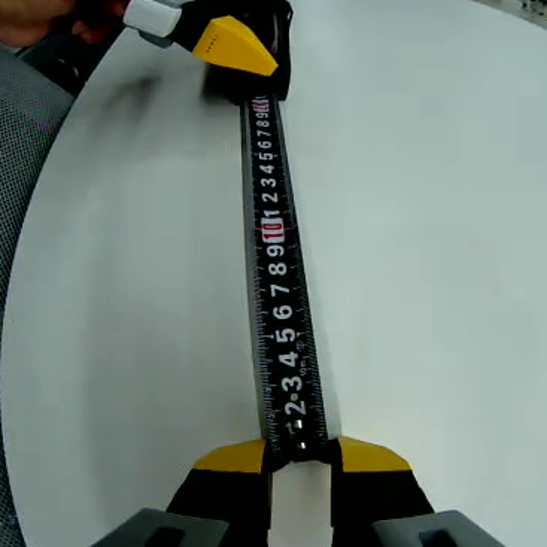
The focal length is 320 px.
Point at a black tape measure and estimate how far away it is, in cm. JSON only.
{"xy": [285, 343], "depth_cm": 11.5}
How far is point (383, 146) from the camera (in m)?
0.17
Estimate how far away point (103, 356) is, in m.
0.13
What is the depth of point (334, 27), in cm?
22.2
